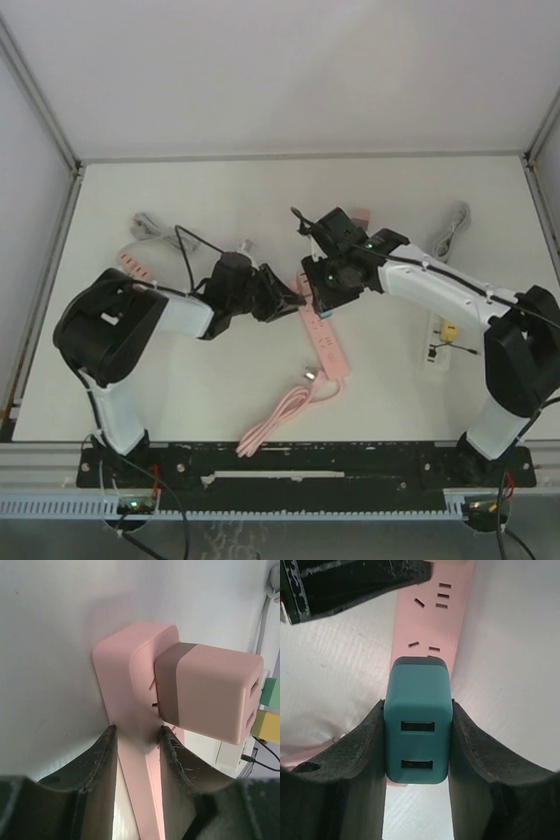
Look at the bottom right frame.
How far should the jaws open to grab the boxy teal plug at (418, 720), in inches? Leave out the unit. 1
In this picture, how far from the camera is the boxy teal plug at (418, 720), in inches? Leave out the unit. 5
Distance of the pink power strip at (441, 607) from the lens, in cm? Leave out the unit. 19
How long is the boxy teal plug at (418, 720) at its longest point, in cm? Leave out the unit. 6
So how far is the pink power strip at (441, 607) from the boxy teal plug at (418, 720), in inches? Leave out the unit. 4
